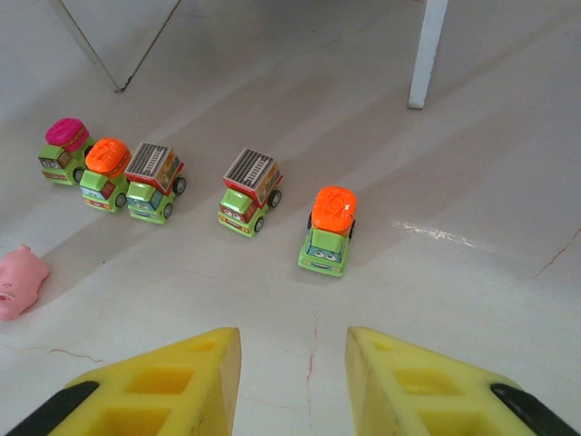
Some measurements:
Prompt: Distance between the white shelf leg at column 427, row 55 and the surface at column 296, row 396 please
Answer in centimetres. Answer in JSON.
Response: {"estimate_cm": 23.2}

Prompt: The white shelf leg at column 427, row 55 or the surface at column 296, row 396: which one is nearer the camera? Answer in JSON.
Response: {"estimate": "surface at column 296, row 396"}

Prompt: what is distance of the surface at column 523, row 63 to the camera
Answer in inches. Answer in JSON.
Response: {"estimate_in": 11.5}

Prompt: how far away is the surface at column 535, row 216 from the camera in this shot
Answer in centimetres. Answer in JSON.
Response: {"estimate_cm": 23.0}

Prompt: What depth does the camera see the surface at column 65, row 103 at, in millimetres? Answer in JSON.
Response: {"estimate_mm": 355}

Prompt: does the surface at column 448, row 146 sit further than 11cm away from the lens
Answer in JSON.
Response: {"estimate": true}

